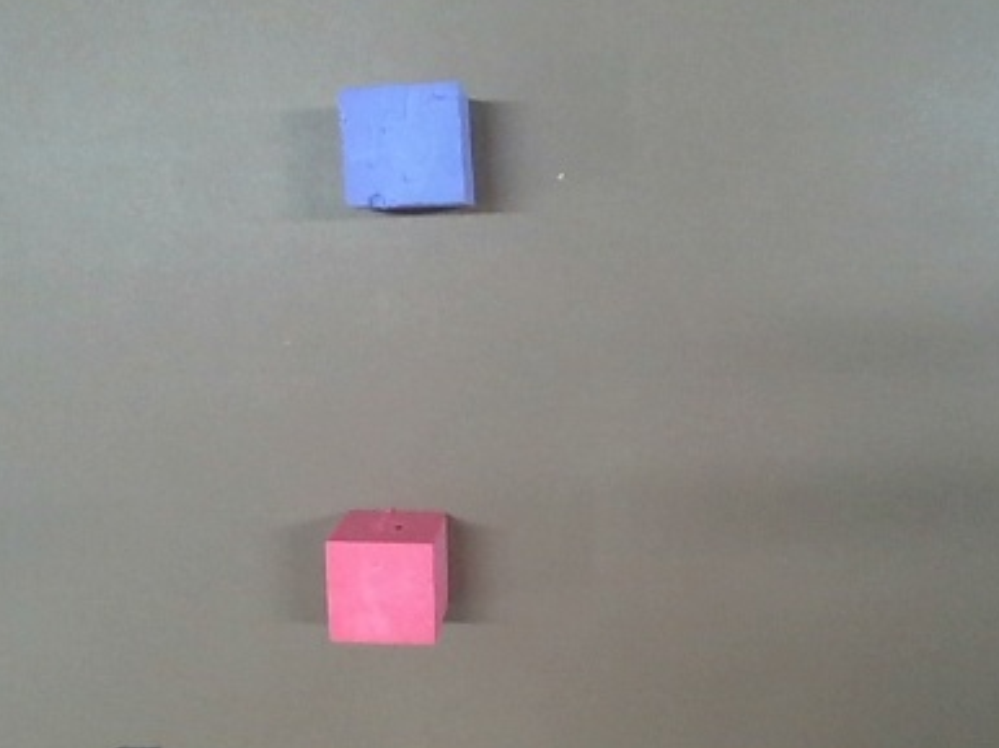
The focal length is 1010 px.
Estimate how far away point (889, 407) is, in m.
0.58
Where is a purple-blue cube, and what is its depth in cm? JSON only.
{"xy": [407, 148], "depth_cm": 50.4}
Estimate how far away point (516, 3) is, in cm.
54.1
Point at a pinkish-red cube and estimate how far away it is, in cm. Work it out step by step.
Position in the image: (386, 581)
Edges: (386, 511), (386, 643)
Span in the image = 643 - 511 = 132 px
Physical span ~ 7.7 cm
Distance from the camera = focal length * physical span / span in the image = 1010 * 7.7 / 132 = 58.9 cm
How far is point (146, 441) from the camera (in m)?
0.60
